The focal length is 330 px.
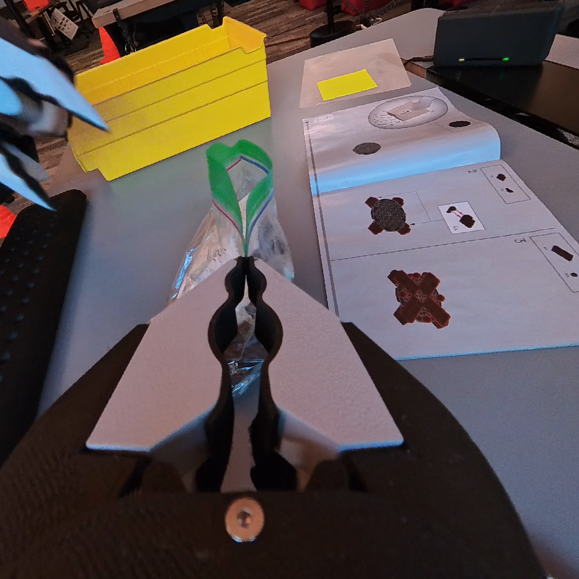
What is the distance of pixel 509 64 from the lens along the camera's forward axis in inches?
17.78

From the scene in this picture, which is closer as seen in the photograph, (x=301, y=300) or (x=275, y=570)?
(x=275, y=570)

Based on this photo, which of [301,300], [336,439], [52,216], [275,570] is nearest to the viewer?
[275,570]

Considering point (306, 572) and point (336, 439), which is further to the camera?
point (336, 439)

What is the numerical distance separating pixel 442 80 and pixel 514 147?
0.664 feet

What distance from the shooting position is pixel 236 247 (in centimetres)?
15.5

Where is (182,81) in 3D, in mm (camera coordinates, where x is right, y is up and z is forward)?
(-140, 268, 412)

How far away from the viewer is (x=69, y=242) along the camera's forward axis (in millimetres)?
359

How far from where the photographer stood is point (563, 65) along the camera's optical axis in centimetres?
43.2

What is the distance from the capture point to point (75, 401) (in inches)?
2.67

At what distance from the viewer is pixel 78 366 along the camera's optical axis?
10.12 inches

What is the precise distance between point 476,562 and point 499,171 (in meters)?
0.350

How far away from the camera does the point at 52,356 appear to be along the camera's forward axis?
268 mm

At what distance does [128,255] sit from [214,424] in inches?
12.71

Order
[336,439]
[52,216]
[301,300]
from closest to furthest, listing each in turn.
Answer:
[336,439]
[301,300]
[52,216]

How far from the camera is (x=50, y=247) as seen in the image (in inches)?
13.46

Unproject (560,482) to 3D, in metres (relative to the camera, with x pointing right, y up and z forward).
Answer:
(0.125, -0.091, 0.172)

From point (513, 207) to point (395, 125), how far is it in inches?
7.25

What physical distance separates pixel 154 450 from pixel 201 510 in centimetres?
1.7

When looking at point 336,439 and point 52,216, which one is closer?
point 336,439

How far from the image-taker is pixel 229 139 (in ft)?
1.583

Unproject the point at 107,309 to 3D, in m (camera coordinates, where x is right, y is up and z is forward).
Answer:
(-0.173, -0.019, 0.294)

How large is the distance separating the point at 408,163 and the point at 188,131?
30.5cm
